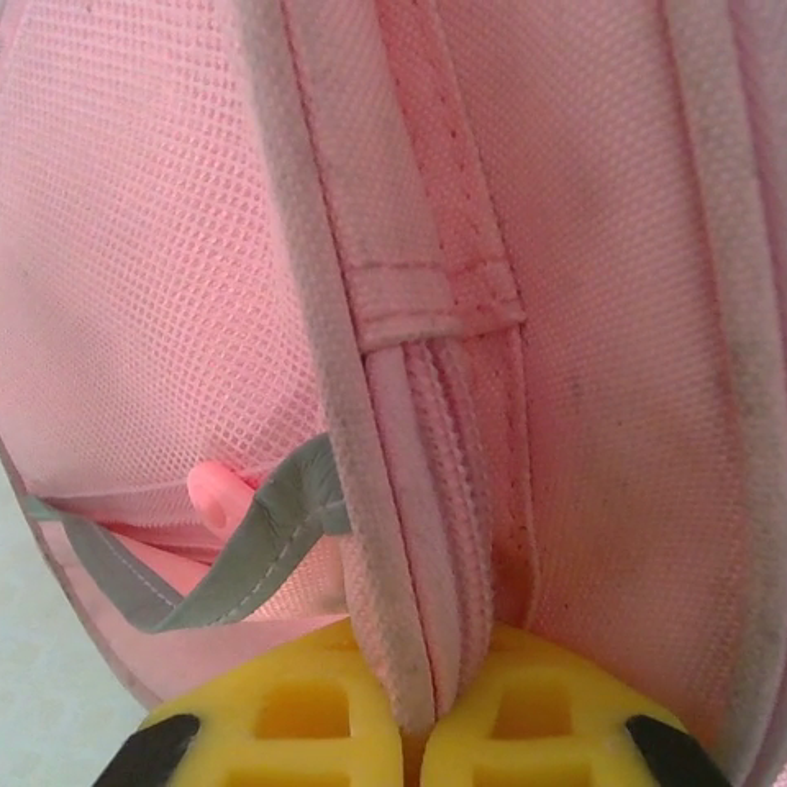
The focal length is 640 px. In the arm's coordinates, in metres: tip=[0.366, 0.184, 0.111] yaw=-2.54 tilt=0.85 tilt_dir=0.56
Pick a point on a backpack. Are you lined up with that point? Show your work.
Backpack: pixel (354, 392)
Going straight down, the gripper lands at: (479, 598)
Offset right in the picture ≈ 0.007 m (measured parallel to the ground, though from here the point appears left of the landing spot)
Offset up in the picture ≈ 0.046 m
Picture right, in the arm's axes = (cos(yaw), sin(yaw)) = (cos(-2.54), sin(-2.54)) = (-0.824, -0.566)
Picture up, in the arm's axes = (-sin(yaw), cos(yaw)) = (0.566, -0.824)
Move = offset right × picture right + offset up × picture up = 0.007 × (-0.824, -0.566) + 0.046 × (0.566, -0.824) = (0.020, -0.042) m
New position = tip + move = (0.366, 0.184) + (0.020, -0.042) = (0.386, 0.142) m
Distance to move = √(0.020² + (-0.042)²) = 0.047 m
Lined up (within 0.02 m)? 0.047 ≥ 0.02, so no
